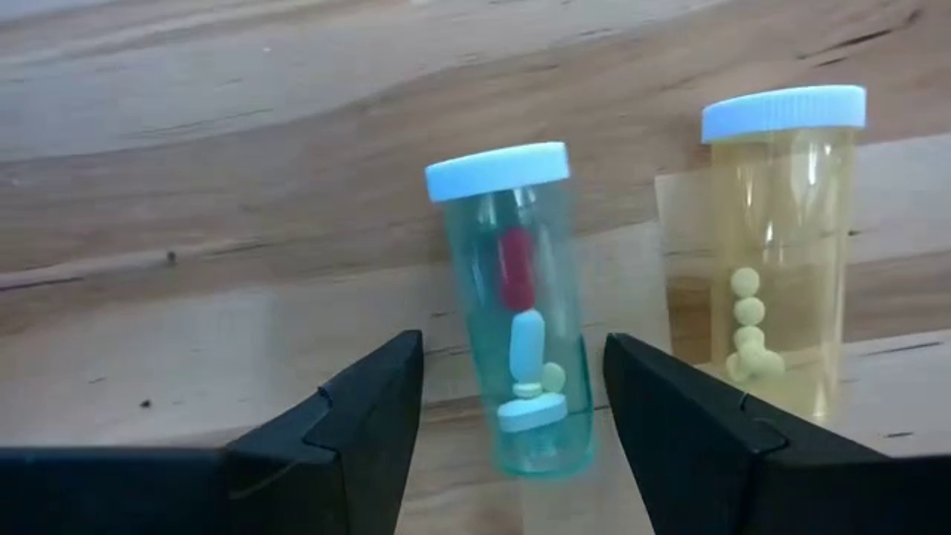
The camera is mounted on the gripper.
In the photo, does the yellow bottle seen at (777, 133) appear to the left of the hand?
Nope.

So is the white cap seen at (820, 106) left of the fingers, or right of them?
Right.

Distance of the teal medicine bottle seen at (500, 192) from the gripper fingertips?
4.0 centimetres.

